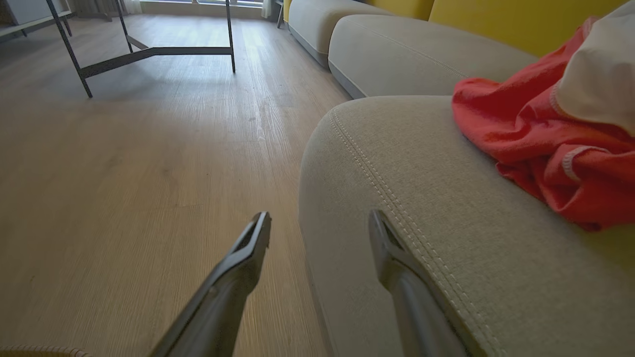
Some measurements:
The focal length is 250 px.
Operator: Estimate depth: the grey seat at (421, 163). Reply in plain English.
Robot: In this image, the depth of the grey seat at (421, 163) is roughly 0.224 meters.
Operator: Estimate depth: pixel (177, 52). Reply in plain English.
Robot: In this image, the depth of pixel (177, 52) is roughly 1.241 meters.
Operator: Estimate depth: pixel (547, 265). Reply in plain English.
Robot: In this image, the depth of pixel (547, 265) is roughly 0.148 meters.
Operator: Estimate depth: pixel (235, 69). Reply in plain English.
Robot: In this image, the depth of pixel (235, 69) is roughly 1.428 meters.
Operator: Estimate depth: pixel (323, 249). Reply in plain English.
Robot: In this image, the depth of pixel (323, 249) is roughly 0.302 meters.
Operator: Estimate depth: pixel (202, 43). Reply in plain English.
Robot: In this image, the depth of pixel (202, 43) is roughly 1.837 meters.
